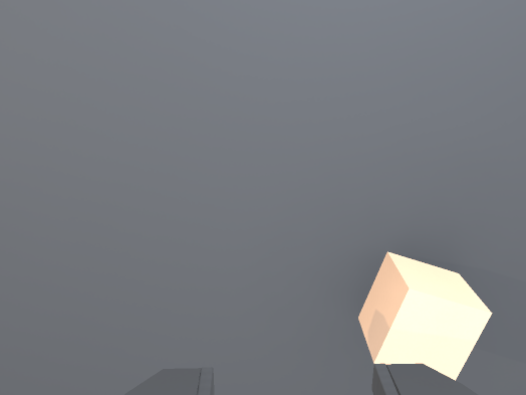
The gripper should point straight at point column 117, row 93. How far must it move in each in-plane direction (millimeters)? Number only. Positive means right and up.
(-43, +51)
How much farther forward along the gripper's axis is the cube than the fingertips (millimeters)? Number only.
26
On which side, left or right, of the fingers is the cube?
right
